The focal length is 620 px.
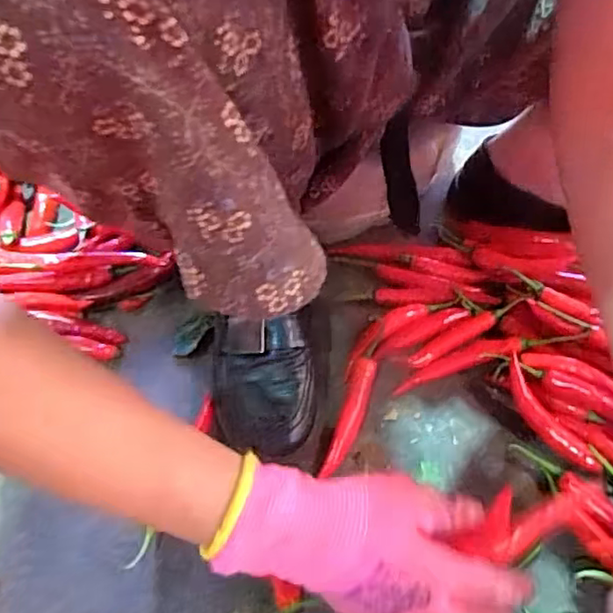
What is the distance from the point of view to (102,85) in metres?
0.199

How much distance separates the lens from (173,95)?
201 millimetres

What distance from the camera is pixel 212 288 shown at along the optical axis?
10.55 inches

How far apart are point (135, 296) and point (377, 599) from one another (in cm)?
37.7

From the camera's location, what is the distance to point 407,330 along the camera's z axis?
22.24 inches

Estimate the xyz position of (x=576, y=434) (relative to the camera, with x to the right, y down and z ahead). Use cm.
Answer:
(23.1, 10.9, 48.9)

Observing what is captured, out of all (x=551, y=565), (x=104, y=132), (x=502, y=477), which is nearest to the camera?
(x=104, y=132)

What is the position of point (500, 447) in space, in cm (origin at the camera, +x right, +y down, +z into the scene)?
(16.6, 12.1, 49.8)

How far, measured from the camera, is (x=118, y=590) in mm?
450

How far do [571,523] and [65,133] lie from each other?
0.434 metres

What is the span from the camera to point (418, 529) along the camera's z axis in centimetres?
31.4

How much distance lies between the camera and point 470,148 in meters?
0.619

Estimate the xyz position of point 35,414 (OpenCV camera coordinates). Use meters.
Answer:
(-0.121, 0.051, 0.301)

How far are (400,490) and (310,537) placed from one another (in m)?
0.055

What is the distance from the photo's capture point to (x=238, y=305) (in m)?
0.268

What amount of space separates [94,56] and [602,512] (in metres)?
0.454

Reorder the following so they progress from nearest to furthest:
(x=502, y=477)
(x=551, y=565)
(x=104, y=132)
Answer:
(x=104, y=132) < (x=551, y=565) < (x=502, y=477)

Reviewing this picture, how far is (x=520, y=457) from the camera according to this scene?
0.487m

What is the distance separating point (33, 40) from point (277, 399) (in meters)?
0.356

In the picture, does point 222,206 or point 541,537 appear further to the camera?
point 541,537

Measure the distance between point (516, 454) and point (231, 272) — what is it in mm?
340

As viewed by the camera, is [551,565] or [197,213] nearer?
[197,213]
